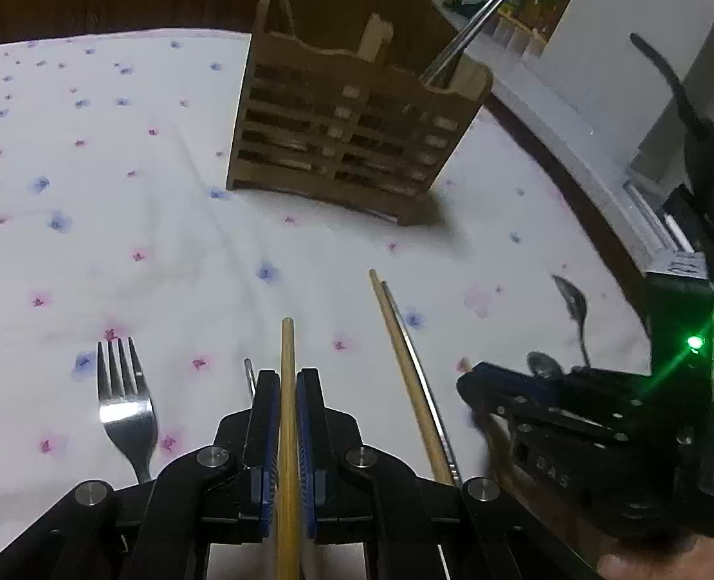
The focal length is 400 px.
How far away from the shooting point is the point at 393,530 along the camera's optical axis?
0.188 ft

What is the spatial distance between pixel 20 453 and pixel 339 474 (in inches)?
5.95

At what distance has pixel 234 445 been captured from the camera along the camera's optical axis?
0.261 ft

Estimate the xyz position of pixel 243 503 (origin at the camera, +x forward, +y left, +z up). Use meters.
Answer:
(0.064, 0.020, -0.040)

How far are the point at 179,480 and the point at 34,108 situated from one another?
34.7 centimetres

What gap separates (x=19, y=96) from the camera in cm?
23.0

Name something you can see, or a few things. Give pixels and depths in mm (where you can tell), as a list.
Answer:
- flowered tablecloth [13, 219]: 173 mm
- fork [126, 406]: 152 mm
- wooden chopstick [287, 348]
- spoon [574, 309]: 338 mm
- wooden slatted utensil holder [354, 129]: 235 mm
- metal chopstick [422, 375]: 231 mm

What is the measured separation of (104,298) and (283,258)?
4.28 inches

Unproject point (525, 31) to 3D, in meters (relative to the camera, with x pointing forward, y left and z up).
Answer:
(0.815, -0.480, 0.657)

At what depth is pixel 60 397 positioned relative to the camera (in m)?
0.14

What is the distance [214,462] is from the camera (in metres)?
0.07

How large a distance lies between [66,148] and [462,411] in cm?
32.6

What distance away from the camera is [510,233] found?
36.4 cm

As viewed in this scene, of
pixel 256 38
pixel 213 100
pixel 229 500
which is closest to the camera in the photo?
pixel 229 500

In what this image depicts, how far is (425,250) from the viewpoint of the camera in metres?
0.30

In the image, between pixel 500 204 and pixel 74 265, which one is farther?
pixel 500 204

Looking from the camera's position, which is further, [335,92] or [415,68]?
[415,68]

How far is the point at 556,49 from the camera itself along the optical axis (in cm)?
74.1
